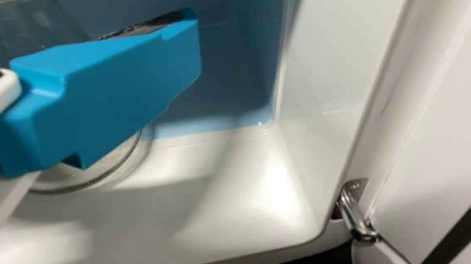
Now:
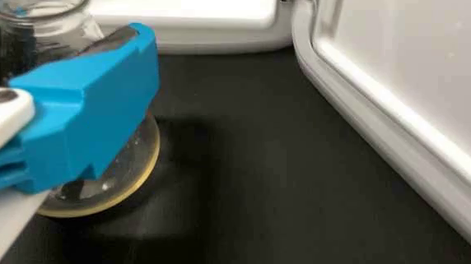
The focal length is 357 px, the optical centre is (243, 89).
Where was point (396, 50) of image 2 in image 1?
out of view
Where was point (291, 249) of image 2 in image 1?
out of view
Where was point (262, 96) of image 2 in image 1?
out of view
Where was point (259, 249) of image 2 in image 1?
out of view
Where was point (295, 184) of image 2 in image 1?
out of view
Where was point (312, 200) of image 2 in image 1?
out of view
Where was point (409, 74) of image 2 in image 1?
out of view
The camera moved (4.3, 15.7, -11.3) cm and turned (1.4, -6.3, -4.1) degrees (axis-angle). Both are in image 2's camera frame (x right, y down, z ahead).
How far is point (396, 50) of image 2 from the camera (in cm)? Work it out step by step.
In image 1: out of view, so can't triangulate
Depth by eye ≈ 19.7 cm
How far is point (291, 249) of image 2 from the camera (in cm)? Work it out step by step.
In image 1: out of view, so can't triangulate
Depth by eye ≈ 17.6 cm
